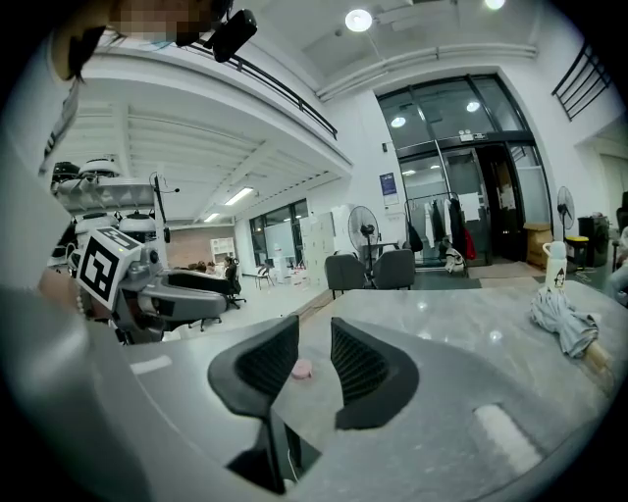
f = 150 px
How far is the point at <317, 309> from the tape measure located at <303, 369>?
The Euclidean distance from the point at <317, 309> to the tape measure located at <303, 369> measures 85.4in.
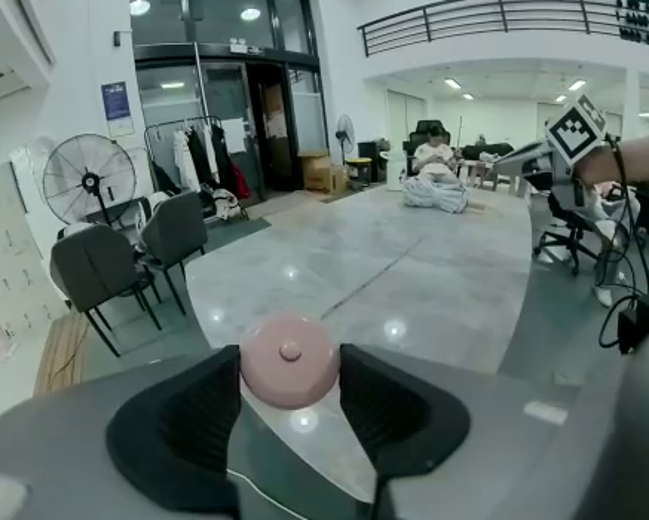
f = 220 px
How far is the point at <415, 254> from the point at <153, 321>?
The Euclidean distance from the point at <415, 254> to the point at <153, 321> measures 59.4in.
